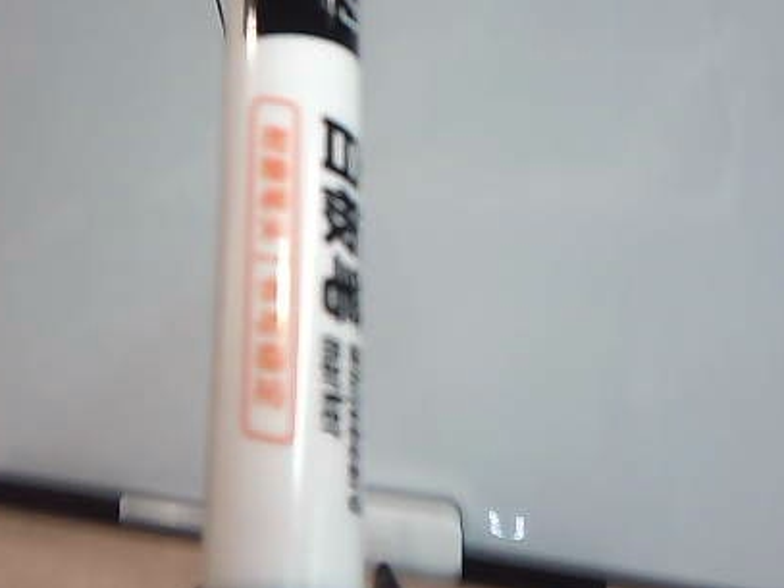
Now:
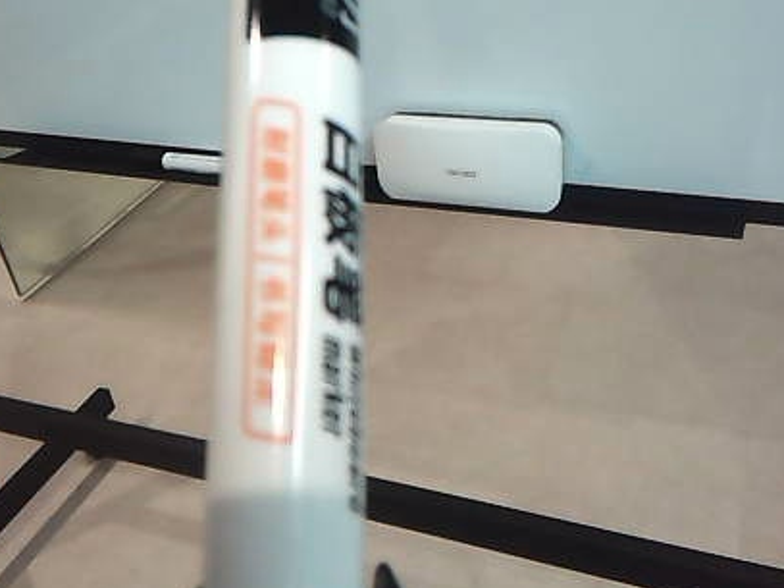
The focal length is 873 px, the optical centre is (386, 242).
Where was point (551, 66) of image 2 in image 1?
[451, 460]
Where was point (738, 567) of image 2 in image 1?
out of view
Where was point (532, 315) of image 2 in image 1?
hidden
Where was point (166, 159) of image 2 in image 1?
[123, 504]
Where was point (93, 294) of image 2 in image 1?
[16, 523]
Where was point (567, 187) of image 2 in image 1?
[468, 550]
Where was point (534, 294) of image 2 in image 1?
hidden
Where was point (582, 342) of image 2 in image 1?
hidden
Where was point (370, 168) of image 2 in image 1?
hidden
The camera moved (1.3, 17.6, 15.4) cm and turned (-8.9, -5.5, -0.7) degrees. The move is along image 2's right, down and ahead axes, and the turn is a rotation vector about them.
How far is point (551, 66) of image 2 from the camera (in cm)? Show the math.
Same point in image 1: (451, 460)
Lens distortion: small
With the camera's turn undone = (451, 460) rotated by (8.9, 5.5, 0.7) degrees = (532, 323)
Parallax in y = 323 − 66 = 257 px
Pixels from centre = 323 − 242 = 81 px
Depth = (focal length × move down − pixels from centre × move ahead) ÷ parallax = (873 × 17.6 − 81 × 15.4) ÷ 257 = (15364.8 − 1247.4) ÷ 257 = 14117.4 ÷ 257 = 54.9 cm
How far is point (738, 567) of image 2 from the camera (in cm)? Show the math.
Same point in image 1: out of view, so can't triangulate
Depth by eye ≈ 71.8 cm
